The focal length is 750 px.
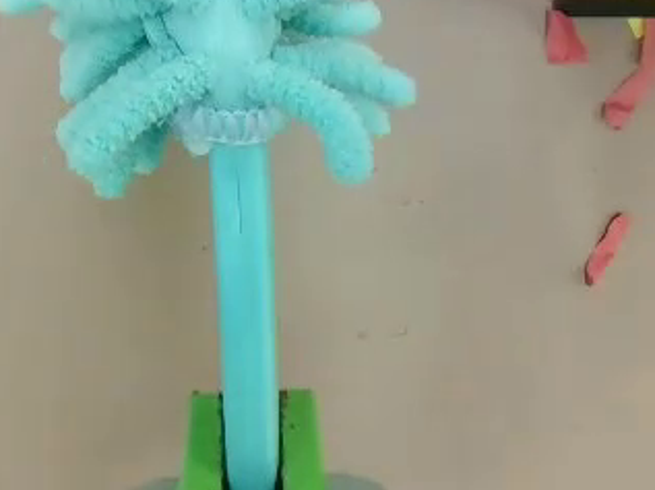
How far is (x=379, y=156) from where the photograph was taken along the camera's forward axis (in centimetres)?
40.3

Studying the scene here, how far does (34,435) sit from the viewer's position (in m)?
0.41

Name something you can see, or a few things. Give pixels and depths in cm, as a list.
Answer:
- handle (246, 284): 11.6 cm

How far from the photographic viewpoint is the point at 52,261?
381 mm

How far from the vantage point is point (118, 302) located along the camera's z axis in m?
0.40

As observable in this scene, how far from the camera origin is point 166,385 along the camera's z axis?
0.41 m

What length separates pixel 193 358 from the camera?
414 millimetres

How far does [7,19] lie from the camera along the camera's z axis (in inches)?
13.39

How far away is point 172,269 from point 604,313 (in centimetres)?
27.7

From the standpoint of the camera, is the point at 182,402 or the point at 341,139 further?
the point at 182,402

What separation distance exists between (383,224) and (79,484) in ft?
0.79

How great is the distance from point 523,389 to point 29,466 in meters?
0.31

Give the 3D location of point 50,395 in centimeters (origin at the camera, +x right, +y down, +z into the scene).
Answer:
(-15.7, 8.9, 40.2)

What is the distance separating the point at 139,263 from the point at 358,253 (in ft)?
0.40

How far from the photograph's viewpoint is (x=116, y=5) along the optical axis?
9.9 centimetres

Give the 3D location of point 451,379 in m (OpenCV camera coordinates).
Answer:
(0.078, 0.083, 0.454)

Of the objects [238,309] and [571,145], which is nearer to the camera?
[238,309]
